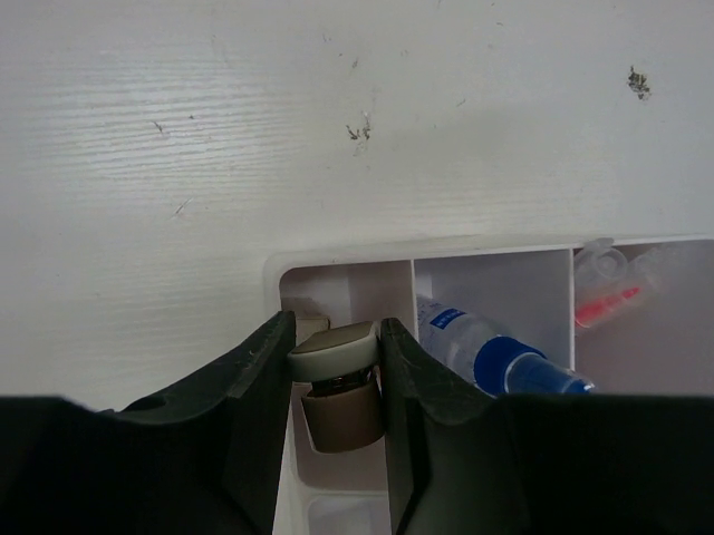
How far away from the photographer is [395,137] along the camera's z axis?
9.61 inches

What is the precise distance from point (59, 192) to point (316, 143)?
0.126m

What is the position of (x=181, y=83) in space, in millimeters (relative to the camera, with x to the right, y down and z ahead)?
(-84, -94, 212)

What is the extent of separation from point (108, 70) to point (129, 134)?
1.18 inches

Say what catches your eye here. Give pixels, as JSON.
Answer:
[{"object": "blue band", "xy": [502, 357]}]

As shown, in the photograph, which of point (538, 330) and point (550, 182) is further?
point (550, 182)

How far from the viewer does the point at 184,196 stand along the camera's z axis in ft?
0.714

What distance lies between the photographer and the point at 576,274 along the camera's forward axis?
0.147 metres

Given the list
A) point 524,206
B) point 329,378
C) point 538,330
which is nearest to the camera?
point 329,378

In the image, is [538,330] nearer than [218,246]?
Yes

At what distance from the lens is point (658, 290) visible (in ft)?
0.547

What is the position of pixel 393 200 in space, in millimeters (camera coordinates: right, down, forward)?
(23, -42, 248)

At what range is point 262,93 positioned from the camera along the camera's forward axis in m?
0.223

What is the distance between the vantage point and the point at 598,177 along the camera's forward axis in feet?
0.934

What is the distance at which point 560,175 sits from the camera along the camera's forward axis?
27.6 cm

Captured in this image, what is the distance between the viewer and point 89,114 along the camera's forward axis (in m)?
0.203

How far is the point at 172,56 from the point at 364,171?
0.111 meters

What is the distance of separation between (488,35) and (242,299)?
0.207 meters
